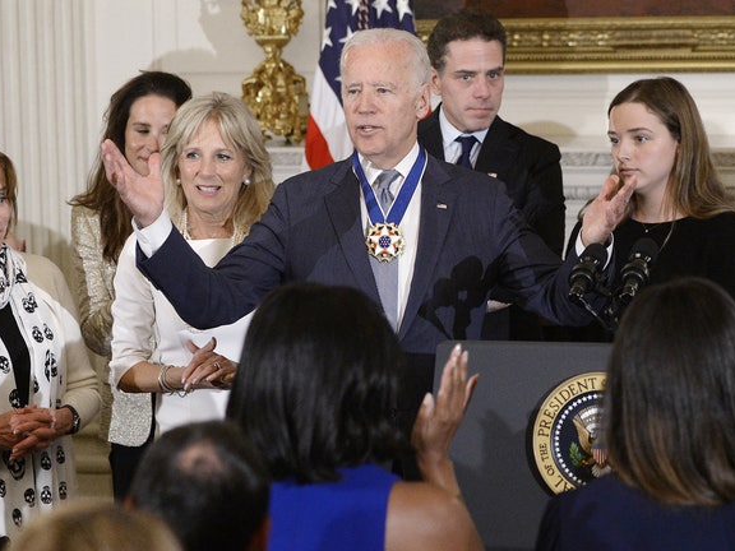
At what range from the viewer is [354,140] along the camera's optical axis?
721 cm

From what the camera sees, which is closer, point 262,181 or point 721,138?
point 262,181

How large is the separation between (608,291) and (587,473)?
61 centimetres

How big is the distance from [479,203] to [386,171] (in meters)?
0.27

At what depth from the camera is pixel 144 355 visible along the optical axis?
807 cm

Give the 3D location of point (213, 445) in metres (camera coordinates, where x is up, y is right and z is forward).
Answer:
(-0.24, -0.21, 3.66)

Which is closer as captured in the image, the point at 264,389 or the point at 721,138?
the point at 264,389

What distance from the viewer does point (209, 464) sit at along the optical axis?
11.9 ft

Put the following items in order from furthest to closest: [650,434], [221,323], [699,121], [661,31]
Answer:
[661,31] > [699,121] > [221,323] > [650,434]

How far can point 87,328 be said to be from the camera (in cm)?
922

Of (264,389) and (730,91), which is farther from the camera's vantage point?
(730,91)

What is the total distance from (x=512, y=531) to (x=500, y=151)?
149 inches

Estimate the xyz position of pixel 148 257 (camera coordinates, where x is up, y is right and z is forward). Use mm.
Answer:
(45, -527, 6376)

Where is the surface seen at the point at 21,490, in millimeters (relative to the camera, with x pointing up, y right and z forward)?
(-622, -1002, 7651)

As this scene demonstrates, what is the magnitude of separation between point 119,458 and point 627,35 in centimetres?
452

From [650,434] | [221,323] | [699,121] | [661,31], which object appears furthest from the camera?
[661,31]

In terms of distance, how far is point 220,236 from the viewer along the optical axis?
26.6 ft

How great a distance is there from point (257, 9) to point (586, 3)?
152cm

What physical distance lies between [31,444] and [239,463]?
12.8 feet

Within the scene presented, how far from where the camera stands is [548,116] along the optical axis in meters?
12.5

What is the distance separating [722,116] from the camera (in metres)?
12.3

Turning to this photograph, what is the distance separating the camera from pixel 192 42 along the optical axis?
1285 cm

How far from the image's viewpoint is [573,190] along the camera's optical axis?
11.8 meters
